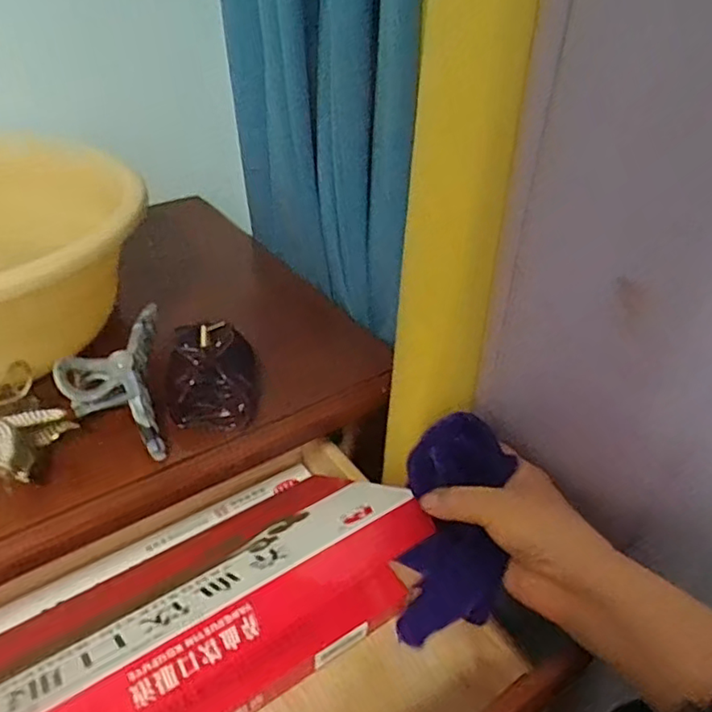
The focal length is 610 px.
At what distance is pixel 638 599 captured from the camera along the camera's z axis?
1.065 ft

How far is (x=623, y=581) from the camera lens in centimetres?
33.1

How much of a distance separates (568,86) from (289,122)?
222mm

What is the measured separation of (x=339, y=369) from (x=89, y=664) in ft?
0.96

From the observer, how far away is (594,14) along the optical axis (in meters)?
0.36

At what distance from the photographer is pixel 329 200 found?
1.673 ft

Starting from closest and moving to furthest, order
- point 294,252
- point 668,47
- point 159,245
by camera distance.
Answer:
point 668,47 → point 294,252 → point 159,245

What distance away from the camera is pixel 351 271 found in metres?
0.53

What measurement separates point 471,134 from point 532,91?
14.4 centimetres

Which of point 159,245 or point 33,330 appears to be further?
point 159,245

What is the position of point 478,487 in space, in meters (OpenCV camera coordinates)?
(0.076, 0.081, 0.376)

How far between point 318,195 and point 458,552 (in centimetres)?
30.7

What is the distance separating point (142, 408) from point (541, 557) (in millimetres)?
263

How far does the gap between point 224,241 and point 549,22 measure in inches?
16.17

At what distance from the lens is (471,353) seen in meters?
0.41

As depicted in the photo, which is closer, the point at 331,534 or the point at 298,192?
the point at 331,534

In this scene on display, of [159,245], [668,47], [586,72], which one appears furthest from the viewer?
[159,245]

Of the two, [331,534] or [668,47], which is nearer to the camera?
[668,47]

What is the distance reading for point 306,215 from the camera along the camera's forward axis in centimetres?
54.9

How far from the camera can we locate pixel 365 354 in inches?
21.08

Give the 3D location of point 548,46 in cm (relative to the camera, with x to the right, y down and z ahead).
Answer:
(12.5, -20.0, 39.5)

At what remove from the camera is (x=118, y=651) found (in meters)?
0.32

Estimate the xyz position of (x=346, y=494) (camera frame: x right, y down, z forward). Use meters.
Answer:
(-0.007, 0.102, 0.451)
